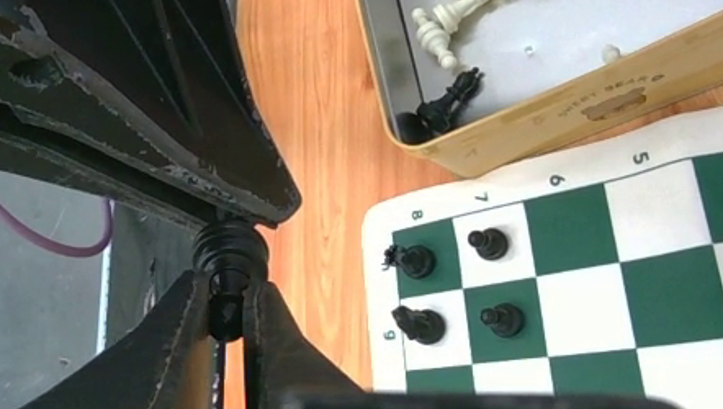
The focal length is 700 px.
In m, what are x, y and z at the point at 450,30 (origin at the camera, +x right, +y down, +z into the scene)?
(0.046, -0.093, 0.387)

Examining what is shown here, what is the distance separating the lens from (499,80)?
374mm

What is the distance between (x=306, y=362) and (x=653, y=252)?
10.18 inches

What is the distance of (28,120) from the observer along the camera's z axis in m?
0.130

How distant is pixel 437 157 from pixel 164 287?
9.48 inches

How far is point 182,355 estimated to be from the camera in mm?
94

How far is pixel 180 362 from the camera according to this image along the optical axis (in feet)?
0.298

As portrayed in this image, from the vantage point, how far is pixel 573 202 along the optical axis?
0.342m

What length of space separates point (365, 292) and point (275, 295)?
0.271 m

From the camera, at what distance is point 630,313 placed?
317mm

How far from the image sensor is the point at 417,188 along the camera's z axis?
0.392 meters

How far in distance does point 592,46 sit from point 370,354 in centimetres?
19.0

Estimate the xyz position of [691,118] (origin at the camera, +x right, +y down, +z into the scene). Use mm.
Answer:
(137, -36, 319)

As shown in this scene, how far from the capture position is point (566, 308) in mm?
332

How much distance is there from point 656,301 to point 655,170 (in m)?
0.056

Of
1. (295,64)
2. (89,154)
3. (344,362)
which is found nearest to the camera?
(89,154)

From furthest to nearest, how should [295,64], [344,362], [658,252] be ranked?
[295,64] → [344,362] → [658,252]

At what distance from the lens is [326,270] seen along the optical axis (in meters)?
0.414

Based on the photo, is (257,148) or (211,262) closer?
(211,262)

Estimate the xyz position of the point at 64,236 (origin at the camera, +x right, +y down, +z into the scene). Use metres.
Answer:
(-0.255, 0.027, 0.573)

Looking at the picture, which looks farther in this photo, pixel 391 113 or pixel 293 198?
pixel 391 113

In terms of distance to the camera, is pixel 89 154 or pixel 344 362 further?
pixel 344 362

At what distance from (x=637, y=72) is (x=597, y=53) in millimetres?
57
